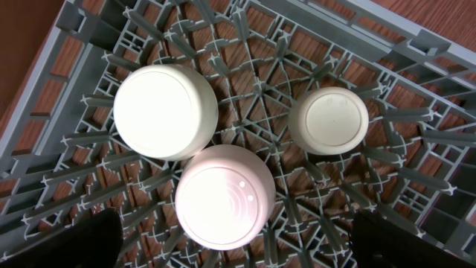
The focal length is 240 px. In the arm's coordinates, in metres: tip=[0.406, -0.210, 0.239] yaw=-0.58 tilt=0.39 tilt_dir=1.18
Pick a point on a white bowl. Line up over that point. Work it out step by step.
White bowl: at (165, 112)
Going straight down, the gripper lands at: (249, 156)
Error right in the image: about -0.086 m
Error up in the image: about 0.049 m
Image right, in the arm's axes = (cos(yaw), sin(yaw)) = (cos(-0.58), sin(-0.58)) = (0.836, -0.548)
Image up, in the arm's axes = (-sin(yaw), cos(yaw)) = (0.548, 0.836)
Move = error right * image right + error up * image up = -0.086 * (0.836, -0.548) + 0.049 * (0.548, 0.836) = (-0.045, 0.088) m
New position = tip + move = (0.406, -0.210) + (-0.045, 0.088) = (0.361, -0.122) m
Distance to move = sqrt((-0.045)^2 + 0.088^2) = 0.099 m
Lined up to begin with (within 0.02 m)? 0.099 >= 0.02, so no
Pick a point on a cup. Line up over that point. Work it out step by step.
Cup: at (329, 121)
Going straight down, the gripper lands at: (249, 156)
Error right in the image: about 0.070 m
Error up in the image: about 0.040 m
Image right, in the arm's axes = (cos(yaw), sin(yaw)) = (cos(-0.58), sin(-0.58)) = (0.836, -0.548)
Image up, in the arm's axes = (-sin(yaw), cos(yaw)) = (0.548, 0.836)
Move = error right * image right + error up * image up = 0.070 * (0.836, -0.548) + 0.040 * (0.548, 0.836) = (0.080, -0.005) m
New position = tip + move = (0.406, -0.210) + (0.080, -0.005) = (0.486, -0.215) m
Distance to move = sqrt(0.080^2 + (-0.005)^2) = 0.080 m
Lined up to begin with (within 0.02 m)? 0.080 >= 0.02, so no
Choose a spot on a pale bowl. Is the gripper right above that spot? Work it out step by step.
Pale bowl: at (223, 195)
Going straight down, the gripper lands at: (249, 156)
Error right in the image: about -0.025 m
Error up in the image: about -0.035 m
Image right, in the arm's axes = (cos(yaw), sin(yaw)) = (cos(-0.58), sin(-0.58)) = (0.836, -0.548)
Image up, in the arm's axes = (-sin(yaw), cos(yaw)) = (0.548, 0.836)
Move = error right * image right + error up * image up = -0.025 * (0.836, -0.548) + (-0.035) * (0.548, 0.836) = (-0.040, -0.016) m
New position = tip + move = (0.406, -0.210) + (-0.040, -0.016) = (0.366, -0.226) m
Distance to move = sqrt((-0.040)^2 + (-0.016)^2) = 0.043 m
Lined up (within 0.02 m)? 0.043 >= 0.02, so no
